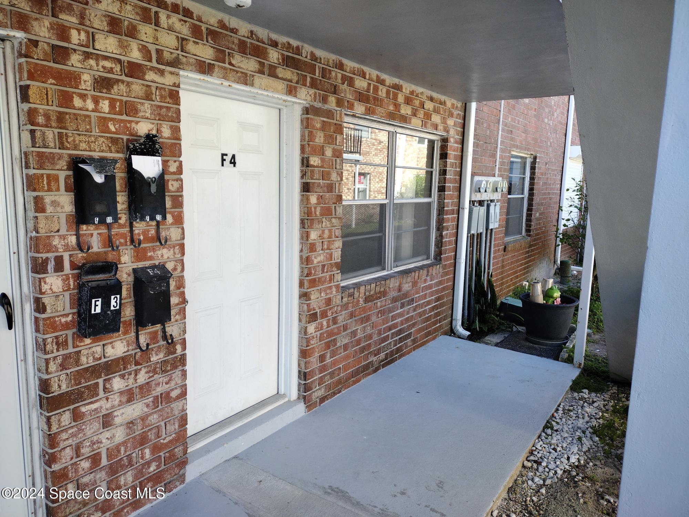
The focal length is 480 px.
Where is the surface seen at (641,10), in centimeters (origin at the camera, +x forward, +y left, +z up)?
(217, -135, 112)

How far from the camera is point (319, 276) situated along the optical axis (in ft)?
11.7

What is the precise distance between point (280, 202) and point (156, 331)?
1.29 metres

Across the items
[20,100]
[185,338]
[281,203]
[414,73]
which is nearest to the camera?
[20,100]

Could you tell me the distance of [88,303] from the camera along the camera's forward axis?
6.97 ft

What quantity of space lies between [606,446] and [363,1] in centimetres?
334

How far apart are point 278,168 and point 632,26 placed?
7.12 ft

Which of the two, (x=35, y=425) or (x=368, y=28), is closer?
(x=35, y=425)

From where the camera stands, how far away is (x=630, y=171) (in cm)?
282

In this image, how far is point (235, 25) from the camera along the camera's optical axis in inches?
109

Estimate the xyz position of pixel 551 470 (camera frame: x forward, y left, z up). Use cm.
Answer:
(312, -134, -138)

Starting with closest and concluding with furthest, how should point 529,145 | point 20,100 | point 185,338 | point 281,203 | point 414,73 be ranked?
point 20,100
point 185,338
point 281,203
point 414,73
point 529,145

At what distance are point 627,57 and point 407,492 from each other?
2.59 meters

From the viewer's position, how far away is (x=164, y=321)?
2436mm

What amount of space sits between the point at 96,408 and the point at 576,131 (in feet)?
38.7

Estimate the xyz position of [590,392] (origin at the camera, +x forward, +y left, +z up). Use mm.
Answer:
(4305, -2209, -1204)

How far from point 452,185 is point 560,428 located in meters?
2.76

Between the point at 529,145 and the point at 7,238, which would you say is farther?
the point at 529,145

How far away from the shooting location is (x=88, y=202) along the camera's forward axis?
2.10 meters

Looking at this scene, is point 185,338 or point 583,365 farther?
point 583,365

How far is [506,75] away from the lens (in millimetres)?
3975

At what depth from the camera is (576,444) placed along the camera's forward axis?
11.2ft

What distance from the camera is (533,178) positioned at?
8.23 m
